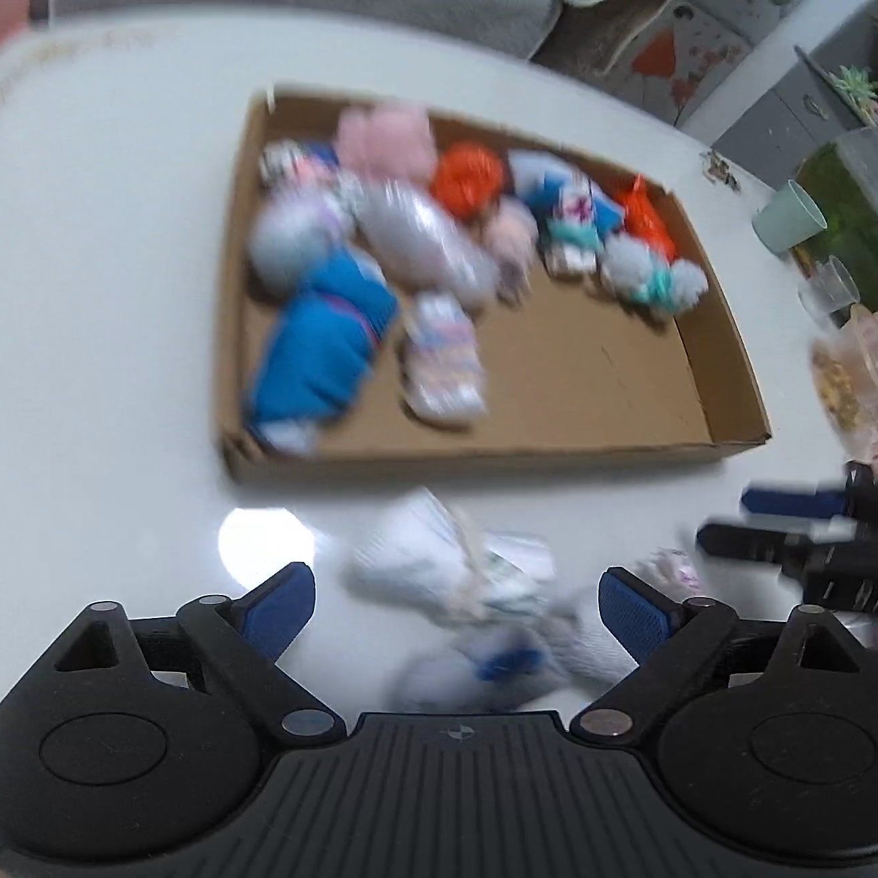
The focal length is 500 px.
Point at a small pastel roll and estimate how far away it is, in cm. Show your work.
Position in the image: (441, 357)
Endpoints: (441, 294), (444, 426)
Size in pixels = √((444 − 441)² + (426 − 294)²) = 132 px
Real size ≈ 6.3 cm
Depth = focal length × real size ÷ size in pixels = 500 × 6.3 ÷ 132 = 23.9 cm
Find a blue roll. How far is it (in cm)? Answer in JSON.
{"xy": [320, 337], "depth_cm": 19.1}
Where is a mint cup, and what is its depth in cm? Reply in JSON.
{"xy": [788, 216], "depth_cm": 39.9}
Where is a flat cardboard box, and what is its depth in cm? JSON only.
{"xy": [583, 399], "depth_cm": 27.6}
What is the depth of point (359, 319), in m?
0.200
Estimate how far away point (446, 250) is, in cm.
23.5
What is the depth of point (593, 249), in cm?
28.0
